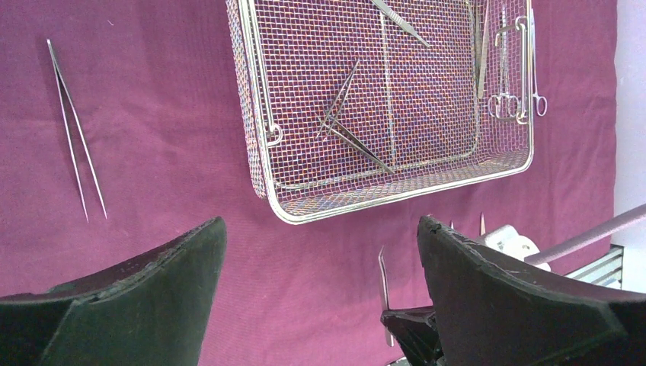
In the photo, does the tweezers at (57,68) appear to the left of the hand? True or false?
True.

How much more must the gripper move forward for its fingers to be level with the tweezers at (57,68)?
5.2 in along the approach axis.

